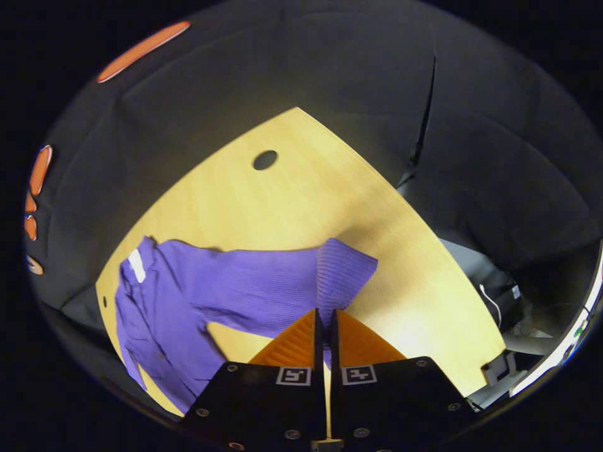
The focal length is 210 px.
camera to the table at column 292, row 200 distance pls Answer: 31.9 cm
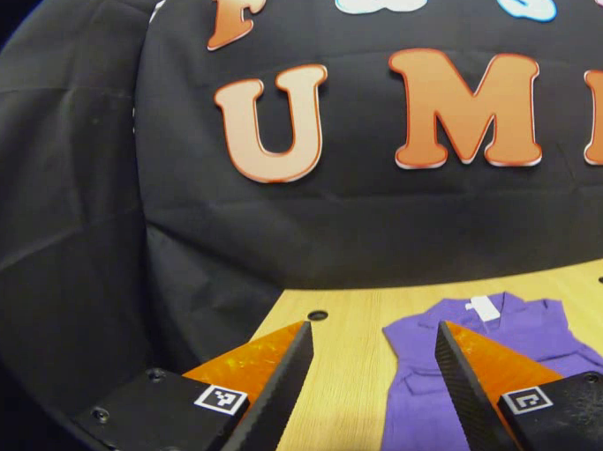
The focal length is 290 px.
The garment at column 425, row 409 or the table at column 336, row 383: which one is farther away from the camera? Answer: the table
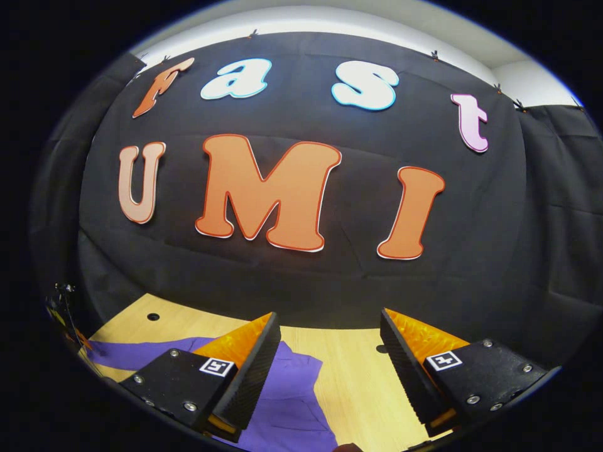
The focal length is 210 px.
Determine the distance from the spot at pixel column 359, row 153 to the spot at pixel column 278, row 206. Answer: 24.5 cm
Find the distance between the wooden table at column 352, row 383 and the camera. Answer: 37.8 cm
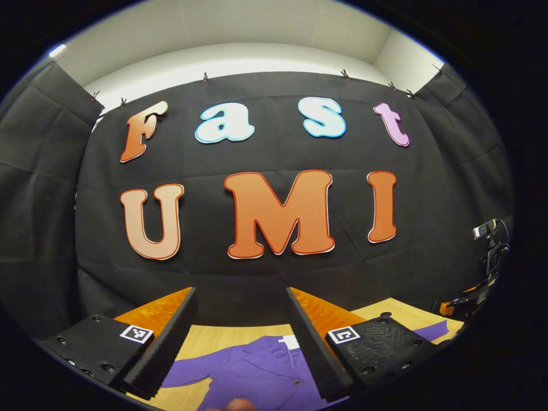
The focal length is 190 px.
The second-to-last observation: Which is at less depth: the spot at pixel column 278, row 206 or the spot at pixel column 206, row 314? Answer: the spot at pixel column 278, row 206
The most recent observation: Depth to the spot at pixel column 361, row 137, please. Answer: 69.3 cm
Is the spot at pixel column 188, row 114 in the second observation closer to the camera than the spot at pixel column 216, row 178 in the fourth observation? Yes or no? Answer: no
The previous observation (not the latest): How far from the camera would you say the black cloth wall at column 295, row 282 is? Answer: 56.7 cm
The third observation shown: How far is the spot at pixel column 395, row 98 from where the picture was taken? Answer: 39.3 cm
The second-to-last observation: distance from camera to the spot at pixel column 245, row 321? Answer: 65.1 cm
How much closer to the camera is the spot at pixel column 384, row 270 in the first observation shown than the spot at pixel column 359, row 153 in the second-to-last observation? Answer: 20.9 cm
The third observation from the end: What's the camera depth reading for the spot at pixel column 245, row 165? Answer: 77.0 cm
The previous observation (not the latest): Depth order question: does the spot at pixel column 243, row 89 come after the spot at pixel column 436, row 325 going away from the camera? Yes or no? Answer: no
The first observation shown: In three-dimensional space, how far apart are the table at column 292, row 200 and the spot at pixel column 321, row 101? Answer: 31.1 cm
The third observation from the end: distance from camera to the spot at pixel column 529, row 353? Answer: 37.2 cm
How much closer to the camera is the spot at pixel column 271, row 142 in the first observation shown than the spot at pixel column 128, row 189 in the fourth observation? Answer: 21.4 cm
